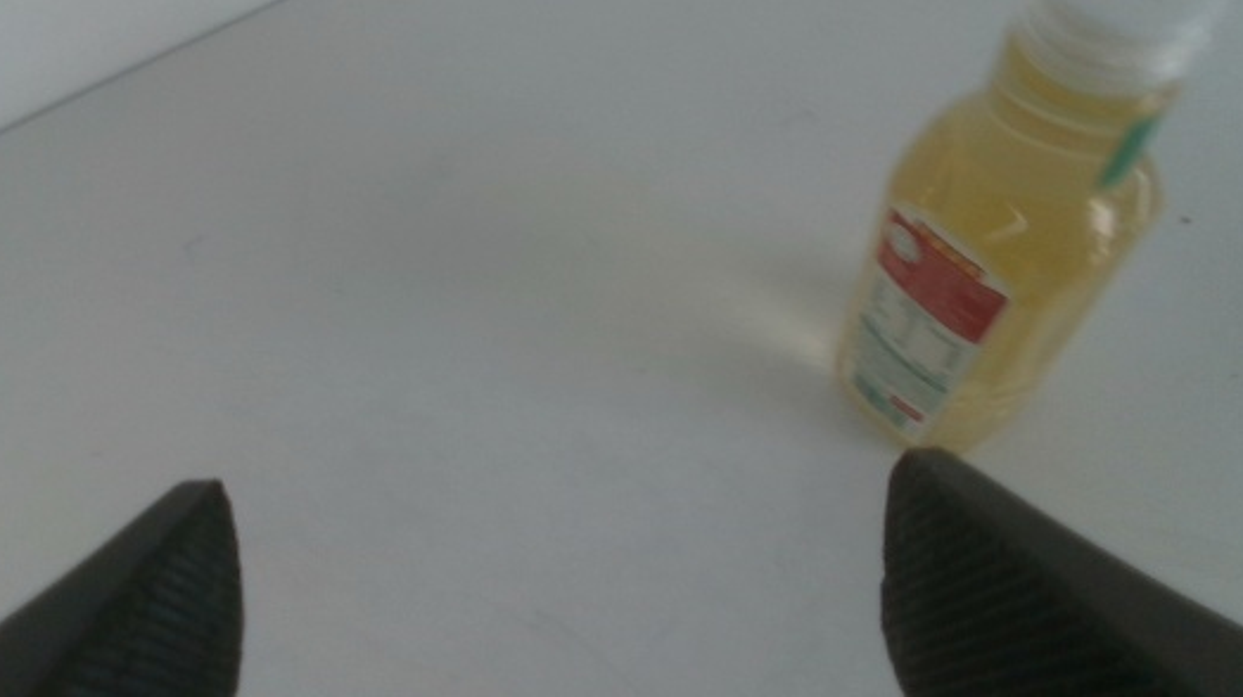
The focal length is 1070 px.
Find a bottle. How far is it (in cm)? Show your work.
Position in the image: (1023, 200)
Opposite edges: (943, 114), (1133, 248)
Apparent size = √((1133 − 943)² + (248 − 114)²) = 232 px
Physical size ≈ 5.8 cm
Depth = focal length × physical size ÷ apparent size = 1070 × 5.8 ÷ 232 = 26.8 cm
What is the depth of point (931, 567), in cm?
10.5
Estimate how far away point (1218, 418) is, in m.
0.380
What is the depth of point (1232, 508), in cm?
36.2
